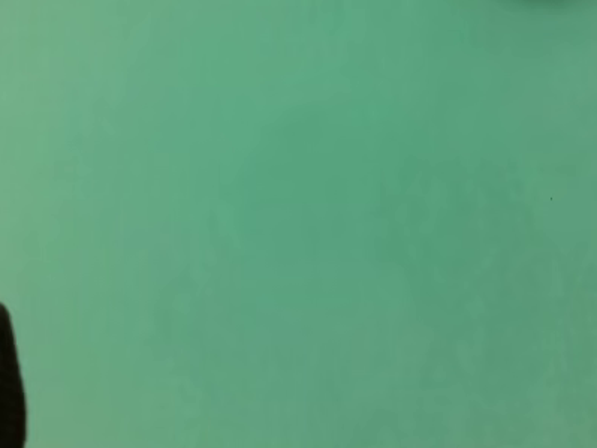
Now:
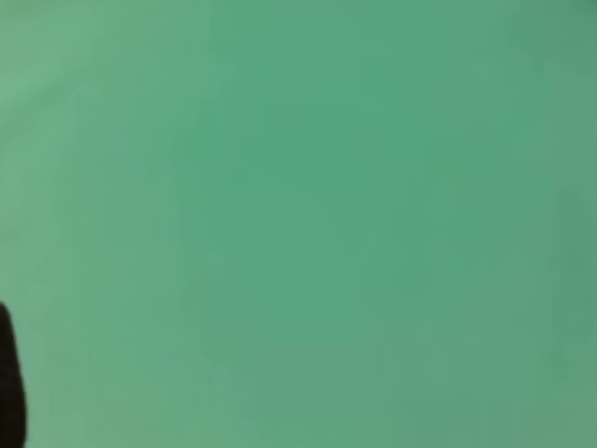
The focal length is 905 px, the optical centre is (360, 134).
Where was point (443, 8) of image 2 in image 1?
[358, 13]
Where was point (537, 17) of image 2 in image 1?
[456, 17]
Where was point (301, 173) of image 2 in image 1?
[206, 173]
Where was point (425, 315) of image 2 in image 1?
[351, 317]
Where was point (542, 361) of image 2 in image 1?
[492, 362]
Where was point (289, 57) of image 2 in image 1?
[195, 62]
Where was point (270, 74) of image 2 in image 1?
[173, 79]
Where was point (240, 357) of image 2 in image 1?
[126, 379]
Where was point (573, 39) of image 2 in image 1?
[495, 36]
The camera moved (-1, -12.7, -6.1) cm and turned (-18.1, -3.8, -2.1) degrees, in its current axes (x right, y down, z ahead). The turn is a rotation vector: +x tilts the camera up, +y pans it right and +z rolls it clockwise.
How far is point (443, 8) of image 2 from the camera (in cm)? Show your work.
Match in image 1: (358, 13)
Lens distortion: small
With the camera's turn undone = (358, 13) rotated by (18.1, 3.8, 2.1) degrees = (432, -301)
Disparity in y = -301 - 8 = -309 px
Pixels from centre = -301 - 134 = -435 px
Depth = (focal length · move down - pixels from centre · move ahead) / disparity = (905 · (-12.7) - (-435) · (-6.1)) / (-309) = (-11493.5 - 2653.5) / (-309) = -14147 / (-309) = 45.8 cm
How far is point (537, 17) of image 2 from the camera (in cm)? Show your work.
Match in image 1: (456, 17)
Lens distortion: small
With the camera's turn undone = (456, 17) rotated by (18.1, 3.8, 2.1) degrees = (541, -295)
Disparity in y = -295 - 17 = -312 px
Pixels from centre = -295 - 134 = -429 px
Depth = (focal length · move down - pixels from centre · move ahead) / disparity = (905 · (-12.7) - (-429) · (-6.1)) / (-312) = (-11493.5 - 2616.9) / (-312) = -14110.4 / (-312) = 45.2 cm
